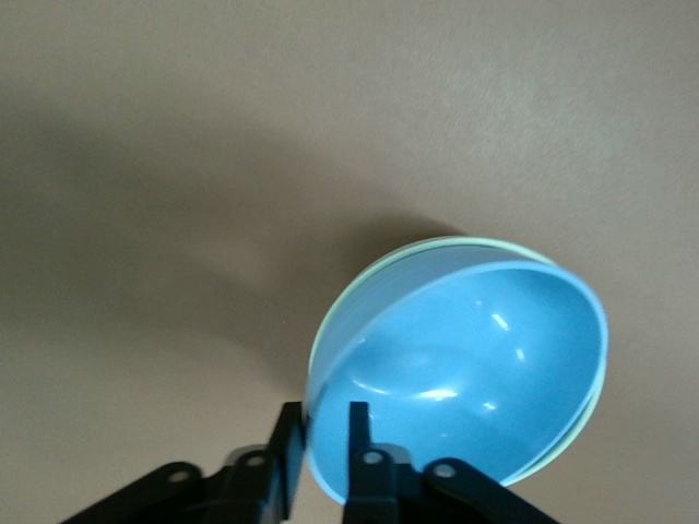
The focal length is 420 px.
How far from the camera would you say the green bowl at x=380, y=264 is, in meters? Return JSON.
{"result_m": 0.184}

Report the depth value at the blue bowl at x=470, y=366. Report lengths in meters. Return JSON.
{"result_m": 0.215}

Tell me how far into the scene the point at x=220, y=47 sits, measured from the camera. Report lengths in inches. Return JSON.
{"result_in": 8.0}

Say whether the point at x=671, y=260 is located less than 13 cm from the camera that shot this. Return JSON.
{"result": false}

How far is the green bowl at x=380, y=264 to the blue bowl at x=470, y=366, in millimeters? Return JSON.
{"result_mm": 77}

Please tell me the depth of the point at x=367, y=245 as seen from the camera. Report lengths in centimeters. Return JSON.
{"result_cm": 23.0}

